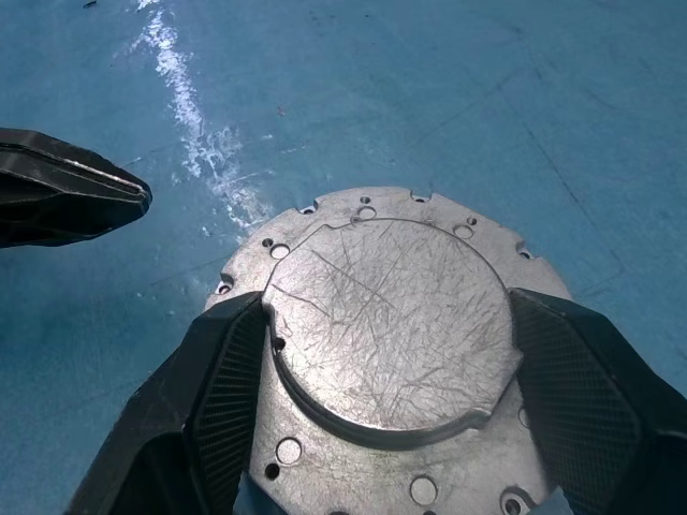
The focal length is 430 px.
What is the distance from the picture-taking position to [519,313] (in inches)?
3.73

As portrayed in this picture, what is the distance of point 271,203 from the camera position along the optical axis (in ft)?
0.584

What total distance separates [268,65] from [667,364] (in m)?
0.222

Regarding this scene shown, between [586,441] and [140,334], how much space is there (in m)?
0.134

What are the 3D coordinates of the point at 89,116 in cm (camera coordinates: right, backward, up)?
(-12.5, -21.2, 7.3)

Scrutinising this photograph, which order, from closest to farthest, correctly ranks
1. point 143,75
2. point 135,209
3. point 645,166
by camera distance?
point 135,209 → point 645,166 → point 143,75

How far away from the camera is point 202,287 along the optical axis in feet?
0.513

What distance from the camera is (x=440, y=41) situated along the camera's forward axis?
0.237 meters

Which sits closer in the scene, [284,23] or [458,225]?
[458,225]

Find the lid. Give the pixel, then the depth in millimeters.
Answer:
[389,323], 96 millimeters

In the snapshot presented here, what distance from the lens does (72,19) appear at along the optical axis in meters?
0.265

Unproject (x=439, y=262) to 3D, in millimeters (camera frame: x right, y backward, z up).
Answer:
(25, -105, 0)

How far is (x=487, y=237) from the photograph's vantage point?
11.5 centimetres

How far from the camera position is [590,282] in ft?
0.499

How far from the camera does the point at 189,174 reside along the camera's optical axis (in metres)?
0.188

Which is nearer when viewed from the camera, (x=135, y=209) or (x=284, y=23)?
(x=135, y=209)

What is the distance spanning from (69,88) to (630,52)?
304 millimetres

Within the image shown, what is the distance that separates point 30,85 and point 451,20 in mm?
241
